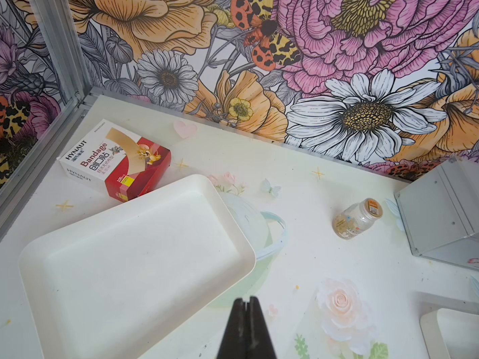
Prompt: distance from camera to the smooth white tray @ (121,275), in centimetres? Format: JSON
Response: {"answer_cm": 33.0}

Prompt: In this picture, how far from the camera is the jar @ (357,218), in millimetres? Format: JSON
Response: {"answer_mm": 437}

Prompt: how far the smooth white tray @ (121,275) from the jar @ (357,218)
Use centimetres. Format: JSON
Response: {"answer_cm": 41.3}

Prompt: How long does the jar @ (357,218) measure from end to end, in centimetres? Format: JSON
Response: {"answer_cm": 10.1}

